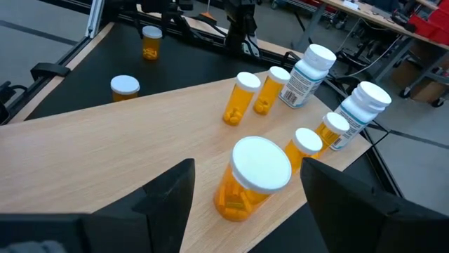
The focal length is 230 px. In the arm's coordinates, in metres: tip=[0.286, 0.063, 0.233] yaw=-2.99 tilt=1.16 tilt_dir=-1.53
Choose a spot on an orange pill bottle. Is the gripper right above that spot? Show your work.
Orange pill bottle: at (257, 173)
Spot straight below the gripper: (206, 237)
Offset right in the picture ≈ 0.021 m
Offset up in the picture ≈ 0.022 m
Picture right, in the arm's axes = (cos(yaw), sin(yaw)) = (cos(-2.99), sin(-2.99)) = (-0.989, -0.151)
Picture up, in the arm's axes = (-sin(yaw), cos(yaw)) = (0.151, -0.989)
Move = offset right × picture right + offset up × picture up = 0.021 × (-0.989, -0.151) + 0.022 × (0.151, -0.989) = (-0.017, -0.025) m
Target = tip + move = (0.286, 0.063) + (-0.017, -0.025) = (0.269, 0.038) m
Length of the move = √((-0.017)² + (-0.025)²) = 0.030 m
Lined up (within 0.02 m)? 0.030 ≥ 0.02, so no
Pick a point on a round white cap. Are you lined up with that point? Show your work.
Round white cap: at (125, 86)
Spot straight below the gripper: (206, 237)
Offset right in the picture ≈ -0.143 m
Offset up in the picture ≈ 0.252 m
Picture right, in the arm's axes = (cos(yaw), sin(yaw)) = (cos(-2.99), sin(-2.99)) = (-0.989, -0.151)
Picture up, in the arm's axes = (-sin(yaw), cos(yaw)) = (0.151, -0.989)
Move = offset right × picture right + offset up × picture up = -0.143 × (-0.989, -0.151) + 0.252 × (0.151, -0.989) = (0.179, -0.228) m
Target = tip + move = (0.286, 0.063) + (0.179, -0.228) = (0.465, -0.165) m
Length of the move = √(0.179² + (-0.228)²) = 0.290 m
Lined up (within 0.02 m)? 0.290 ≥ 0.02, so no
